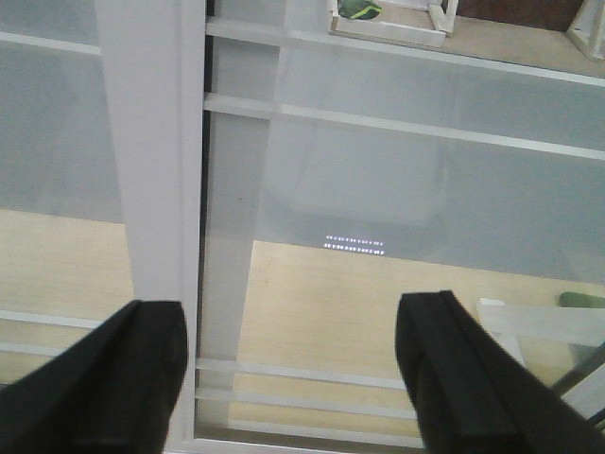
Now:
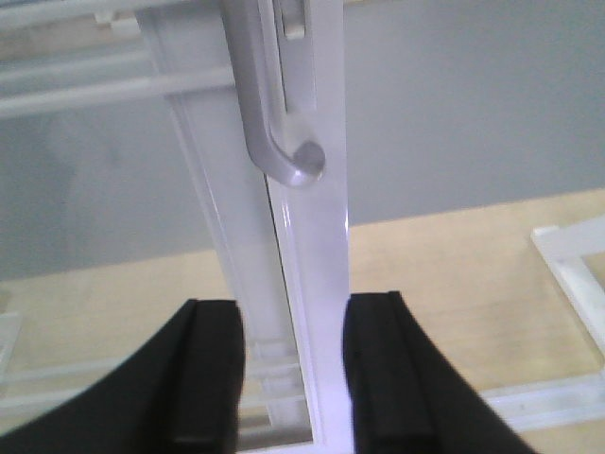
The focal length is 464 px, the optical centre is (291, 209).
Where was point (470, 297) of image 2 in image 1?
hidden
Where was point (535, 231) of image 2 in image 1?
[481, 300]
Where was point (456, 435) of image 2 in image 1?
on the gripper
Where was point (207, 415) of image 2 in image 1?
on the gripper
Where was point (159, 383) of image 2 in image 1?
on the gripper
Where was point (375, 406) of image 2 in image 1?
on the gripper
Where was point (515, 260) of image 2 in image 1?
hidden
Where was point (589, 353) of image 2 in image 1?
hidden
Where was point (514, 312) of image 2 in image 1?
hidden
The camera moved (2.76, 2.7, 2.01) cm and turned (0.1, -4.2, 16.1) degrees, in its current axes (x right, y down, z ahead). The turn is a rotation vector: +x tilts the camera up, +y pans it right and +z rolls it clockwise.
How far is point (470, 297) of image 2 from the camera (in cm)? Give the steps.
Match in image 1: hidden, so can't triangulate
Estimated depth ~ 112.4 cm
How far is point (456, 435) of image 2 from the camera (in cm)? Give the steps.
Match in image 1: it moves with the camera, so can't triangulate
Estimated depth ~ 6.8 cm
